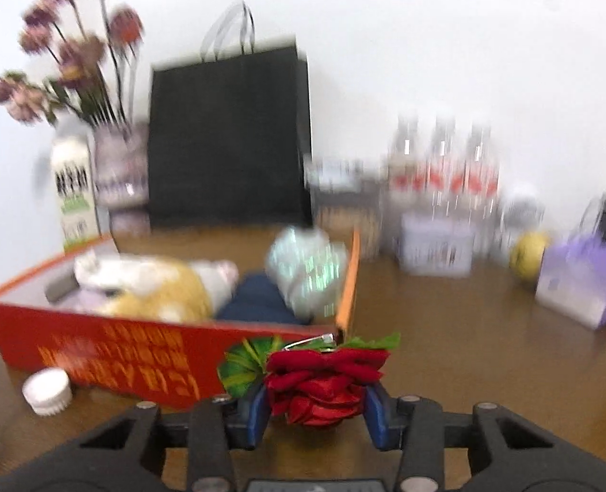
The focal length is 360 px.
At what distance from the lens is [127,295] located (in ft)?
0.731

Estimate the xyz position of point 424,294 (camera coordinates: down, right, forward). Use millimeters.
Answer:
(53, 139, 386)

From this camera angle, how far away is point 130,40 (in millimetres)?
370

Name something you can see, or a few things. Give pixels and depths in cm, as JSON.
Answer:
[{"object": "brown wooden table", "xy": [482, 351], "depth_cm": 26.5}, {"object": "red fabric rose", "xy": [323, 386], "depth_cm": 11.7}, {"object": "red cardboard box", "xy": [125, 360], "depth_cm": 19.7}]

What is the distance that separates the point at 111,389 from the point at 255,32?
0.588 meters

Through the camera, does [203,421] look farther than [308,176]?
No

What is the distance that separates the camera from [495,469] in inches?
1.97

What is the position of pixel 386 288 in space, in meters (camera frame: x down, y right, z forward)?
(0.049, 0.099, 0.410)

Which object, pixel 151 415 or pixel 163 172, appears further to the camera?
pixel 163 172

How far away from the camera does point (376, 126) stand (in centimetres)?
55.7

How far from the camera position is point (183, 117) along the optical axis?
0.501m

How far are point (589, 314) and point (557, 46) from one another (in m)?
0.497

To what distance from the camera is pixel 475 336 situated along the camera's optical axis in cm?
29.0

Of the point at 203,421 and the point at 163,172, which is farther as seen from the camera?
the point at 163,172

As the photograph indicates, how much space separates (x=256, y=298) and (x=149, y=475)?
0.223m

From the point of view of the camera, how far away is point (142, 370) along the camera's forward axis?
7.78 inches

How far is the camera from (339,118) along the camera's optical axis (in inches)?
22.25

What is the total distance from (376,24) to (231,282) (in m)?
0.501
